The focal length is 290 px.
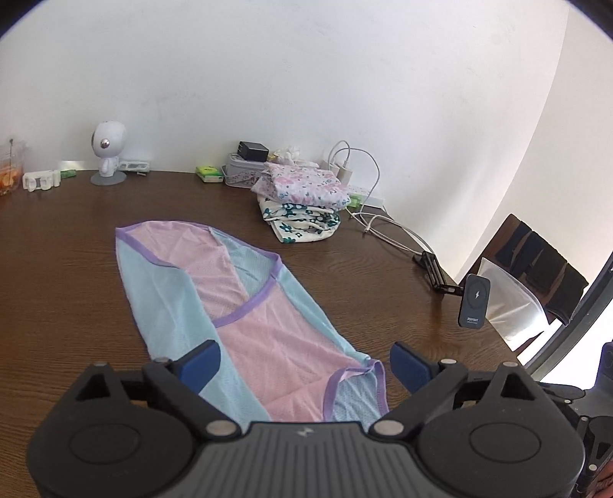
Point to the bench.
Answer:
[58, 268]

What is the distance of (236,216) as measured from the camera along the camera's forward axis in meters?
0.517

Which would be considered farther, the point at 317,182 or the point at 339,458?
the point at 317,182

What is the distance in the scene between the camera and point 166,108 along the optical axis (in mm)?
509

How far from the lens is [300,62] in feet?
1.759

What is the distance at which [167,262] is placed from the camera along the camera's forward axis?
0.351 metres

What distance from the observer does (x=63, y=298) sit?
0.249 meters

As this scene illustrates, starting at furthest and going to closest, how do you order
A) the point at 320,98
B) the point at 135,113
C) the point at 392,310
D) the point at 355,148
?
the point at 355,148
the point at 320,98
the point at 135,113
the point at 392,310

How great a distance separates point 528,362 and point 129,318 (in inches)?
57.15

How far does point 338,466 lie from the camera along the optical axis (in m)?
0.047

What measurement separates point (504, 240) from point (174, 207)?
102.6cm

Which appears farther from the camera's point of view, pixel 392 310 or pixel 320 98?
pixel 320 98

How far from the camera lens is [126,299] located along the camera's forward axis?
288 mm

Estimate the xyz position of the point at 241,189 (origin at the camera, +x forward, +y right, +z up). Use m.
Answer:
(0.626, -0.149, 0.203)

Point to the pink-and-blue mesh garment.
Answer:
(245, 314)

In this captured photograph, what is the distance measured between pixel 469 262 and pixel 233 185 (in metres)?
1.203

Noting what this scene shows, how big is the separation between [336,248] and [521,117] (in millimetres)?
1101

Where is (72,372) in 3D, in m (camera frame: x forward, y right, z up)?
(0.193, -0.223, -0.092)

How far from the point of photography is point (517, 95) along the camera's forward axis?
73.2 centimetres
